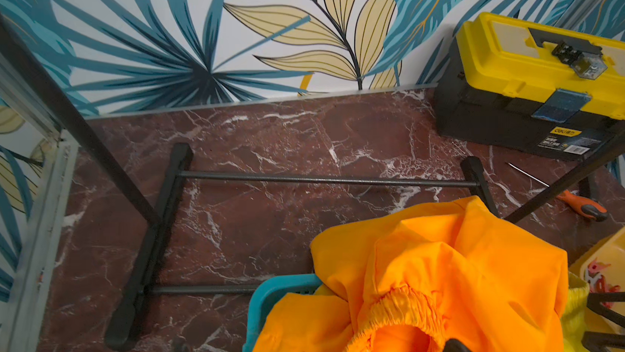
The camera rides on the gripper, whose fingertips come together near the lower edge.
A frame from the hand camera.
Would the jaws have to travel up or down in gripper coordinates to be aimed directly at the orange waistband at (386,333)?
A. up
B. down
B. down
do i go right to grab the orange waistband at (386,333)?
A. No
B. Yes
B. Yes
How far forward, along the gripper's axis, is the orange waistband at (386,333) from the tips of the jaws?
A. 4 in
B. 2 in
A. 4 in
